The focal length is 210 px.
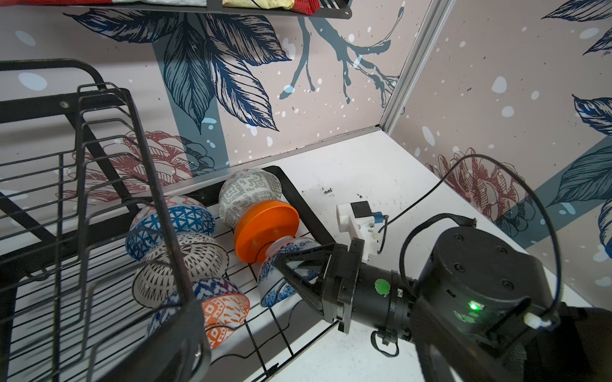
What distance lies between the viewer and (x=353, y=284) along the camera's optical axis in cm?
19.7

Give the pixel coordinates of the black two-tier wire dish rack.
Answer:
(304, 205)

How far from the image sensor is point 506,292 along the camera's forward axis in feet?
0.454

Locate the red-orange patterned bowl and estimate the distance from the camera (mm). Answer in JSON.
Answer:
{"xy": [218, 307], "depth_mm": 244}

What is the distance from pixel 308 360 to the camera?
1.002 feet

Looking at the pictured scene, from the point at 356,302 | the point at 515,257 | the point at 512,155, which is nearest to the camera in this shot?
the point at 515,257

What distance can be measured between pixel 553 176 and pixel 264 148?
2.208ft

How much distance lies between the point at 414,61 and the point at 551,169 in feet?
1.369

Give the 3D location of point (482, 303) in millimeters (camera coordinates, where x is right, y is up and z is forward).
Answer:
(117, -72, 141)

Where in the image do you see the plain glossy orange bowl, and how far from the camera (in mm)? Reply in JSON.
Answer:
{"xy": [265, 228], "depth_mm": 360}

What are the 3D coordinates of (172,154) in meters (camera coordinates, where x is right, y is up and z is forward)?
(-0.281, 0.063, 0.457)

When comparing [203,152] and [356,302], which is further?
[203,152]

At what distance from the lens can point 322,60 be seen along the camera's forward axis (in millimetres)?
510

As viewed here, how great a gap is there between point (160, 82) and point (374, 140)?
57.8cm

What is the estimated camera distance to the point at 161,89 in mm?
377

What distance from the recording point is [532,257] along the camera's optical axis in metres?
0.155

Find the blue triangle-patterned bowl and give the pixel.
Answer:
(177,224)

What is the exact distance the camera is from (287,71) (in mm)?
482

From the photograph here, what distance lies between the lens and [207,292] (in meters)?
0.234

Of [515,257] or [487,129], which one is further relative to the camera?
[487,129]

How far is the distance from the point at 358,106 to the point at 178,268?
26.19 inches

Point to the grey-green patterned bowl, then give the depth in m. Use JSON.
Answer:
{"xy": [248, 195], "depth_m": 0.429}
